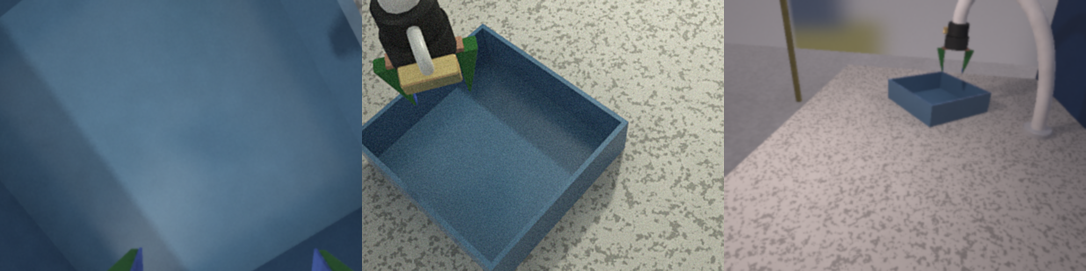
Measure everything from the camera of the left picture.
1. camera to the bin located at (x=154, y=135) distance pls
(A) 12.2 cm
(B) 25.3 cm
(B)
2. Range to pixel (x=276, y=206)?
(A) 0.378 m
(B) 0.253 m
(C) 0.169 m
(B)
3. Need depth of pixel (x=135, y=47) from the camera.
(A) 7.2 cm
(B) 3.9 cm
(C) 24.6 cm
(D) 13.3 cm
(C)
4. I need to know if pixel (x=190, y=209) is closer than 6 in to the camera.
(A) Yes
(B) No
(B)
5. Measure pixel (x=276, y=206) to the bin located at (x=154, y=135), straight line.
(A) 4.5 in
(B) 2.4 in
(A)
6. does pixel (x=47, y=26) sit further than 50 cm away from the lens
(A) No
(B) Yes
(A)
